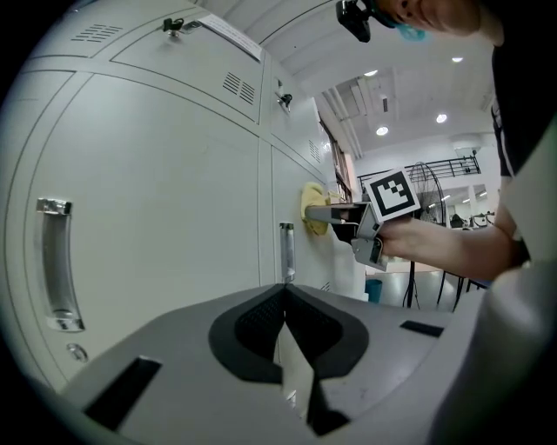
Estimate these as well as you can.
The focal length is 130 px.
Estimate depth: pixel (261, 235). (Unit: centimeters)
19.0 centimeters.
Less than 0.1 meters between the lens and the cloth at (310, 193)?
No.
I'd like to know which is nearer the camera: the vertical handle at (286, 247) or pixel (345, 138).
The vertical handle at (286, 247).
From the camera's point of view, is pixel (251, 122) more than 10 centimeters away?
Yes.
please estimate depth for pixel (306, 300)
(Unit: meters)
0.078 meters.
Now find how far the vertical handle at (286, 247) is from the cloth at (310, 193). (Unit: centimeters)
12.6 centimeters.
